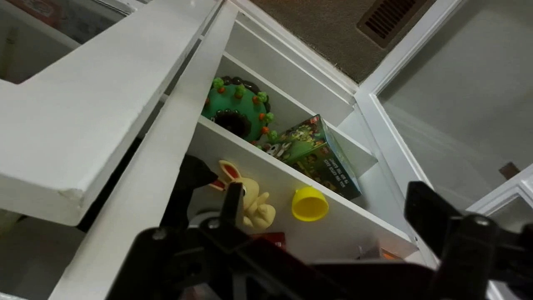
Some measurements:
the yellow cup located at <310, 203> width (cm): 6.0
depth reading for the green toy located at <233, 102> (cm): 67.2
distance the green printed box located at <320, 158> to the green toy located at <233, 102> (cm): 23.0
